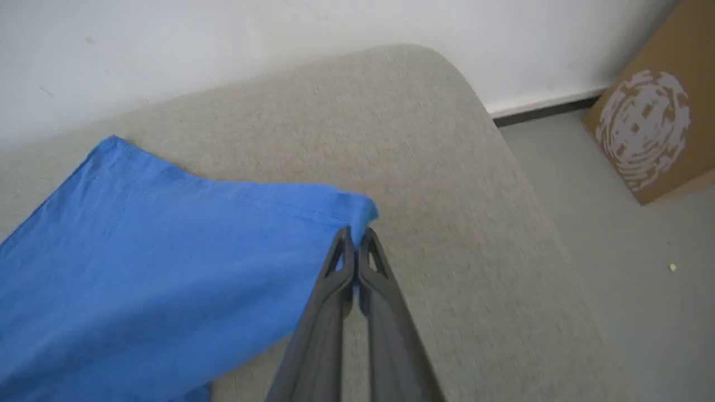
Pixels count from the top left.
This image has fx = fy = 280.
1. Need to know if the brown cardboard box located at column 654, row 128 is further from the camera than the white wall located at column 223, row 44.
a. Yes
b. No
a.
2. What's the length of the vector from the grey floor located at column 615, row 278 to the brown cardboard box located at column 654, row 128?
a. 65 cm
b. 30 cm
c. 44 cm
d. 95 cm
b.
3. Does point column 331, row 120 appear deeper in the image than the grey floor located at column 615, row 278?
a. Yes
b. No
b.
4. At what distance from the camera does point column 494, row 388 appear?
a. 8 cm
b. 37 cm
c. 18 cm
d. 78 cm
c.
5. Checking: how far is point column 506, row 320 from my camera right now?
a. 31 cm
b. 19 cm
b.
6. Point column 642, row 365 is how far from the camera?
a. 26 cm
b. 44 cm
b.
7. how about point column 625, row 325, is it farther than 20 cm from the camera
a. No
b. Yes
b.
8. What is the distance between the camera and point column 539, row 147?
a. 128 cm
b. 65 cm
c. 91 cm
b.
